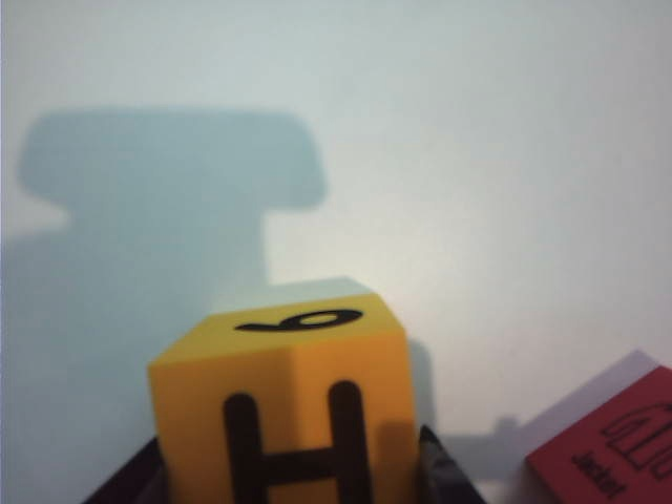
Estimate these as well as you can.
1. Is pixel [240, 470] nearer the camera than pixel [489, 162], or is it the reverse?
Pixel [240, 470].
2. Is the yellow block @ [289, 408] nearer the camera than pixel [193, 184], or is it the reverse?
The yellow block @ [289, 408].
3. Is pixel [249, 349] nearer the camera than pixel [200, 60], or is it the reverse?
Pixel [249, 349].
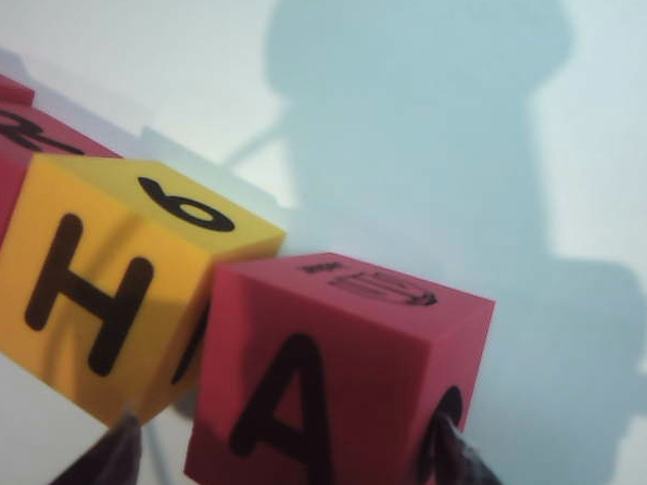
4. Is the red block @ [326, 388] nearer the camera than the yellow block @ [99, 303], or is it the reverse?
The red block.
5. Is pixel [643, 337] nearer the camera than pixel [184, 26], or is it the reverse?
Pixel [643, 337].
